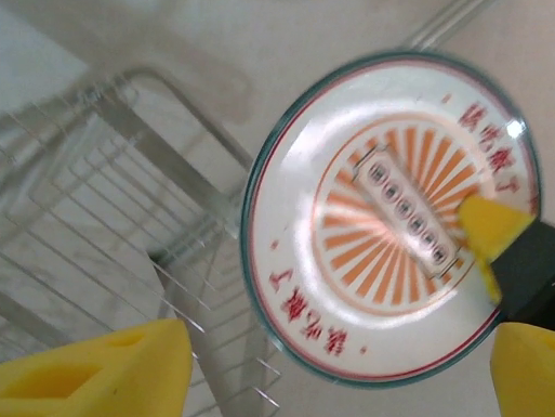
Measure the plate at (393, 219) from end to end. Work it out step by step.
True span ≈ 17.7 cm
Edges: (328, 377), (442, 55)
Apparent span = sqrt((442 - 328)^2 + (377 - 55)^2) = 342 px
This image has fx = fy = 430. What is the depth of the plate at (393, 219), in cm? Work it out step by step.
Depth = focal length * true span / apparent span = 430 * 17.7 / 342 = 22.3 cm
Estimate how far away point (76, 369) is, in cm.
7.1
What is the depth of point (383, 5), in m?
0.650
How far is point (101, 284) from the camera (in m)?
0.721
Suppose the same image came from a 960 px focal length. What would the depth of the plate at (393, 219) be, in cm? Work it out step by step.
Depth = focal length * true span / apparent span = 960 * 17.7 / 342 = 49.7 cm
